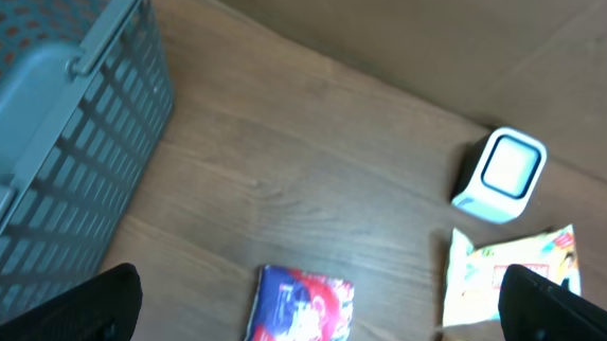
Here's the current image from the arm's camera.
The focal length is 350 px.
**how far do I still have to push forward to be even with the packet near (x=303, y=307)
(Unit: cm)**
approx. 22.9 cm

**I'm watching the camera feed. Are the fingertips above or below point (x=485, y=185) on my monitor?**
below

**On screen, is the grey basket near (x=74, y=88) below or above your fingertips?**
above

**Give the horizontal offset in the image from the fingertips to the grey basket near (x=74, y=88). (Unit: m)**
left: 0.179 m

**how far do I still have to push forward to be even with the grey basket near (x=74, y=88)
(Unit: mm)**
approx. 182 mm

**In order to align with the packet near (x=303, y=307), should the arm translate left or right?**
left

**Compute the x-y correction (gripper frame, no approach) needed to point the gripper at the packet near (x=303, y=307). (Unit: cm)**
left: 1.4 cm / down: 27.4 cm

